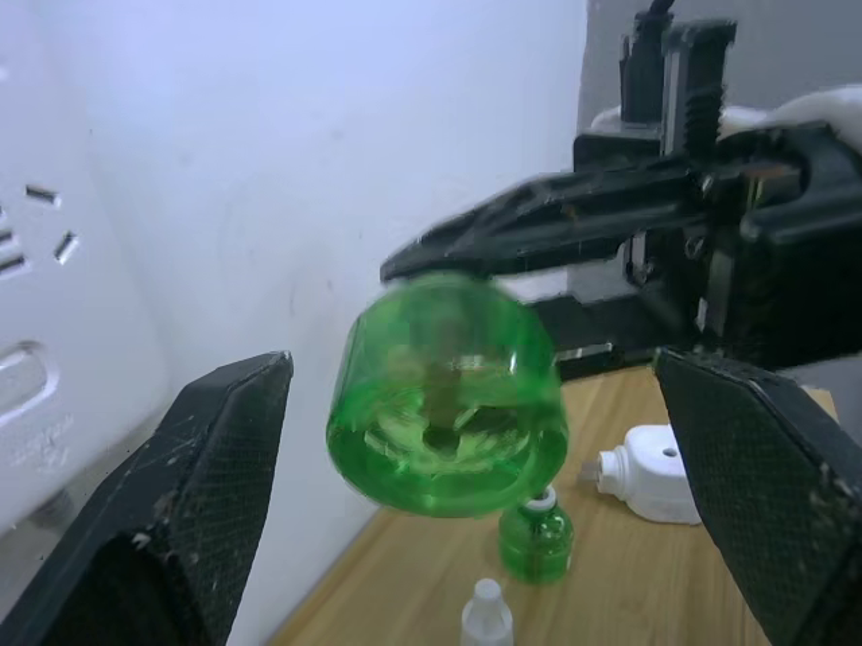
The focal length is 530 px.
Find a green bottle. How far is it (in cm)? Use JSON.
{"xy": [447, 424], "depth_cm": 11.2}
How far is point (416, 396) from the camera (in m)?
0.107
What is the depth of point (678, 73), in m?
0.115
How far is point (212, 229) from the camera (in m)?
0.207
